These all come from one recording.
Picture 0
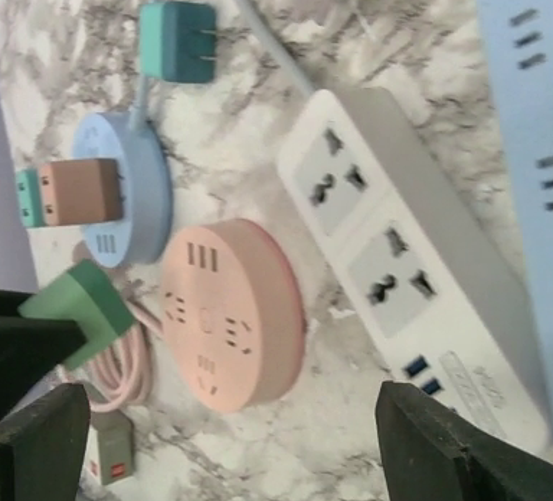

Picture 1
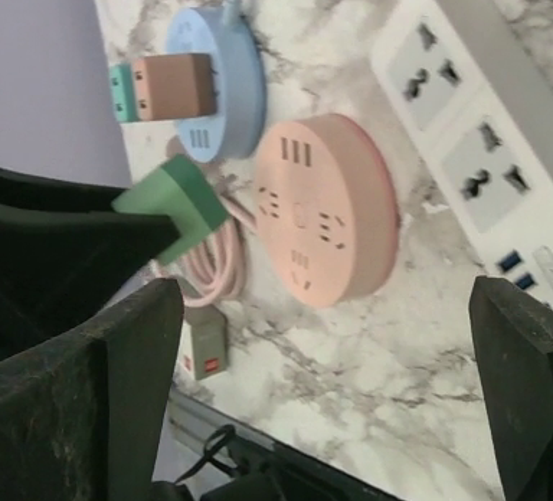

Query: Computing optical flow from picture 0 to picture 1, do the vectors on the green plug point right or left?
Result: Right
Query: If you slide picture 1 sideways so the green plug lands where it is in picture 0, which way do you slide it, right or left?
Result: Left
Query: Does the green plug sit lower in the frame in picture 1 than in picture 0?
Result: No
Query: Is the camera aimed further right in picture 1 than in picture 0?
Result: No
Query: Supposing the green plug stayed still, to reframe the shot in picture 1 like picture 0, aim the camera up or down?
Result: Up
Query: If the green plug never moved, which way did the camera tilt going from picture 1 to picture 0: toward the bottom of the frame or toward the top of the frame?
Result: Toward the top of the frame
